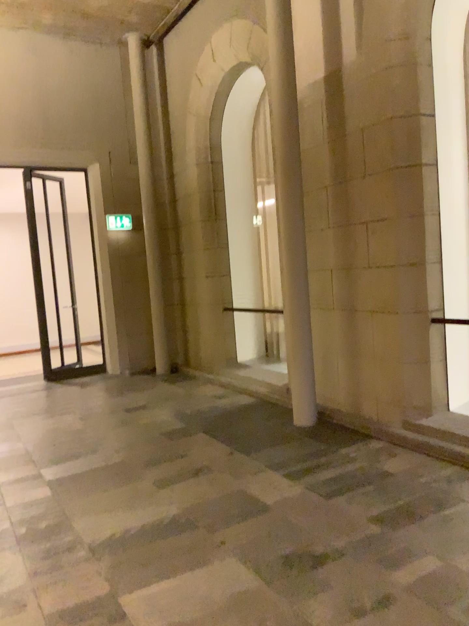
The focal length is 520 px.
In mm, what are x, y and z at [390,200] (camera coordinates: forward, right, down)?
(4227, 1278, -856)

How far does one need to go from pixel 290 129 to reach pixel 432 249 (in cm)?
158

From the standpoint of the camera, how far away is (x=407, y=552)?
2.57 metres

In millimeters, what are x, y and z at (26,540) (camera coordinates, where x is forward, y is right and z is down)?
(2957, -1173, 1329)

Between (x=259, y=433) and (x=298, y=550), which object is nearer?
(x=298, y=550)

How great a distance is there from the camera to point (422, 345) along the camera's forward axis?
4.25 meters

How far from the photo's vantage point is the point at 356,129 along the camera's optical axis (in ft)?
14.6

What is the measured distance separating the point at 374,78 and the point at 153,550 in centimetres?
383

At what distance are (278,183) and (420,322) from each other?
1669 millimetres

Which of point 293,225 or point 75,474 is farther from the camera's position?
point 293,225

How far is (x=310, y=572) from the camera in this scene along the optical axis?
8.07 ft

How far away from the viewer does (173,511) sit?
10.5ft

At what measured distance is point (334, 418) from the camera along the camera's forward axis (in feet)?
16.4

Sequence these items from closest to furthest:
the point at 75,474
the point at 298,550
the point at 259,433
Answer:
the point at 298,550 → the point at 75,474 → the point at 259,433

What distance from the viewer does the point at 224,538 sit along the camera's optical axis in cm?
284

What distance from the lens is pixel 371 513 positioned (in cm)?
300

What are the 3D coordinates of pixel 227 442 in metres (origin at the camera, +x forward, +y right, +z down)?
(4.40, -0.05, 1.15)

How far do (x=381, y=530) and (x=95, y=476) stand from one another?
2099 millimetres

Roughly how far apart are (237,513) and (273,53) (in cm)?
365

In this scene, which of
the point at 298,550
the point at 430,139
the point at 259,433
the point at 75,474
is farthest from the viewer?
the point at 259,433

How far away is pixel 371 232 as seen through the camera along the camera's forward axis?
4.45 m

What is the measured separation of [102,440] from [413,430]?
268 cm
